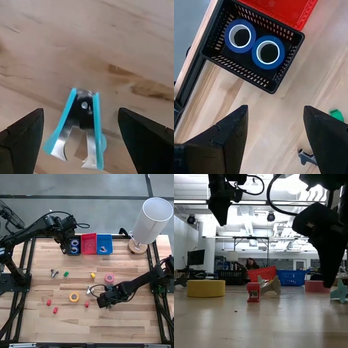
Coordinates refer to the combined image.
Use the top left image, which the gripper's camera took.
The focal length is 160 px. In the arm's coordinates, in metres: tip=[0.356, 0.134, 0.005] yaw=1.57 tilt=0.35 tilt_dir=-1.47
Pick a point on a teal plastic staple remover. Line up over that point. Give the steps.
Teal plastic staple remover: at (81, 114)
Where the gripper would land: (87, 107)
Offset right in the picture: about -0.004 m
Offset up in the picture: about -0.006 m
Picture right, in the arm's axes = (cos(yaw), sin(yaw)) = (cos(1.57), sin(1.57)) = (0.001, 1.000)
Picture up, in the arm's axes = (-sin(yaw), cos(yaw)) = (-1.000, 0.001)
Move = offset right * picture right + offset up * picture up = -0.004 * (0.001, 1.000) + (-0.006) * (-1.000, 0.001) = (0.006, -0.004) m
Goal = tip + move = (0.356, 0.134) + (0.006, -0.004) = (0.362, 0.130) m
Distance to move = sqrt(0.006^2 + (-0.004)^2) = 0.007 m
Lined up before the move (within 0.02 m)? 0.007 < 0.02, so yes
